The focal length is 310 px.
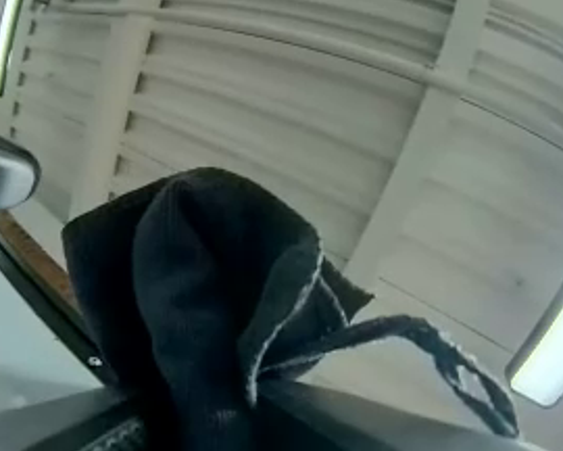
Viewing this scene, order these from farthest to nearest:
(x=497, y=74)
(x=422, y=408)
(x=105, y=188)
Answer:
(x=105, y=188) > (x=422, y=408) > (x=497, y=74)

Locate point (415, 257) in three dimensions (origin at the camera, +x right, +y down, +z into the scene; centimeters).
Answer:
(46.3, 10.9, 107.1)

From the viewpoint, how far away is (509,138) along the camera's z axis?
0.921 m

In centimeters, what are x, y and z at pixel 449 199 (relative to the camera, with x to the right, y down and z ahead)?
(55.5, -8.5, 101.2)

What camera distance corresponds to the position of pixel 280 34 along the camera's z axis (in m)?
1.105

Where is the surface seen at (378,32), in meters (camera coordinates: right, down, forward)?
(0.360, -0.673, 1.022)

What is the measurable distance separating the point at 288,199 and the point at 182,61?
0.810 meters

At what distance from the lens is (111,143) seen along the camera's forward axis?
1441 millimetres

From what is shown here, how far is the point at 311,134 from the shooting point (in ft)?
3.824

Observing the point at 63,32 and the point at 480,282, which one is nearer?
the point at 480,282

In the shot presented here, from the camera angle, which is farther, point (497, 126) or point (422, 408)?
point (422, 408)

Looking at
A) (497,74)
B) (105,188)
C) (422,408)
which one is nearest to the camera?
(497,74)

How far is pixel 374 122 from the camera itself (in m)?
1.084

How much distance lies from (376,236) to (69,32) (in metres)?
2.154

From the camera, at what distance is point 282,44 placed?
1152 mm

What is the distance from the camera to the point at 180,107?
4.406ft

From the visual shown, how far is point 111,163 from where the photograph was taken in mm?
1493

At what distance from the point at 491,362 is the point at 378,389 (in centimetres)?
42.6

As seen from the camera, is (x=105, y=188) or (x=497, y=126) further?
(x=105, y=188)

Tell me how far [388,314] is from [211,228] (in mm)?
1150

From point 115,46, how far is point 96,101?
27.9cm

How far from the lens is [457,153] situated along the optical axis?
3.232ft

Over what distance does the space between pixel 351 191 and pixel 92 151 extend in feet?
4.032
